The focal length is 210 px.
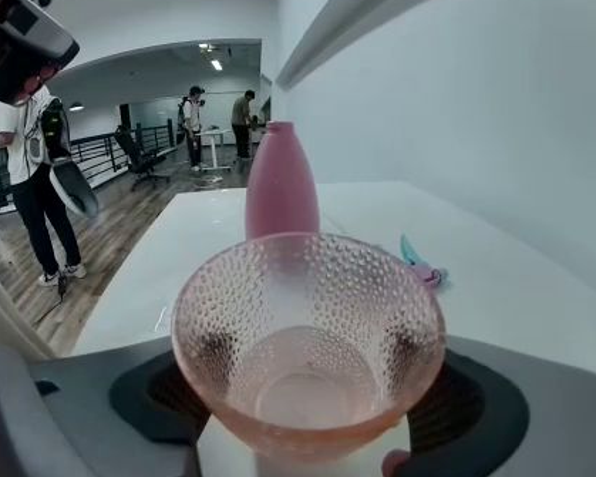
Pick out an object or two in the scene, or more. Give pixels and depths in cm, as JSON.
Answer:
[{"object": "pink dimpled cup", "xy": [310, 342], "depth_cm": 10.1}]

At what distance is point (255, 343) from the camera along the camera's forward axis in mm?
95

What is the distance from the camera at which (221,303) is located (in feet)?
0.258

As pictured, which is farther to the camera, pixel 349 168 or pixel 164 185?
pixel 164 185

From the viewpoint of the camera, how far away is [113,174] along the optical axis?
365.3 cm

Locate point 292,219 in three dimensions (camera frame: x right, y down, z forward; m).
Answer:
(-0.006, -0.018, 0.208)

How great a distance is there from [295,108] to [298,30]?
3.360ft

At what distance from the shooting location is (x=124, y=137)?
2583mm

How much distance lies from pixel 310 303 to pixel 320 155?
1.558 m

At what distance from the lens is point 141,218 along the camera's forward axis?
2217mm

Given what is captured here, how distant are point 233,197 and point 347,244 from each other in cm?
40.9

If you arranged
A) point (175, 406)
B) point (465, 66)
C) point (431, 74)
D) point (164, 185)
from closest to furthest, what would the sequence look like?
point (175, 406), point (465, 66), point (431, 74), point (164, 185)

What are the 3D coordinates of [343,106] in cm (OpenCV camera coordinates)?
(23.8, -71.0, 102.8)

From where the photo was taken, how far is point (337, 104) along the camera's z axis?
1.100 metres

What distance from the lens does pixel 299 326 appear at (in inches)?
3.91

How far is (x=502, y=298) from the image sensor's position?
0.576 feet

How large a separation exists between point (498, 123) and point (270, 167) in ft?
1.537

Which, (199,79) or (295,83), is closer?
(295,83)
